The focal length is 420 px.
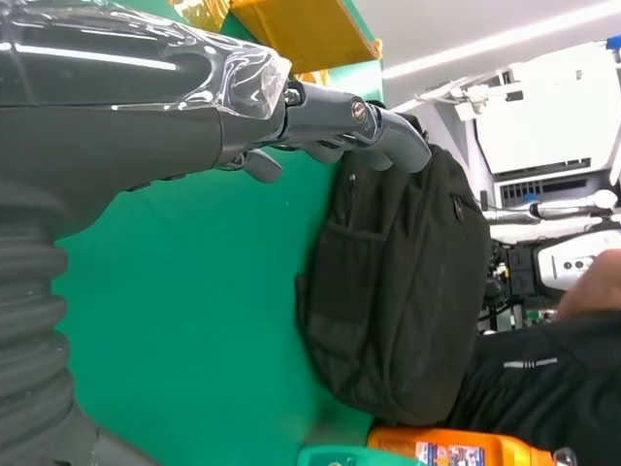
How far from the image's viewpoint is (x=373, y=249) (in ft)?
1.73

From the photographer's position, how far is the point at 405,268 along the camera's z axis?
50.7 centimetres

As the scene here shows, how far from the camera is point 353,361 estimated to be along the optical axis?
490 millimetres

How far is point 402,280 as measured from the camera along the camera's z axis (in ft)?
1.65

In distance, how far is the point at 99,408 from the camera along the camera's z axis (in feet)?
0.91

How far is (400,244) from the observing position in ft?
1.70

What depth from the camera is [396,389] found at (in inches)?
18.75

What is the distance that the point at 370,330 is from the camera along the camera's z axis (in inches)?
19.52
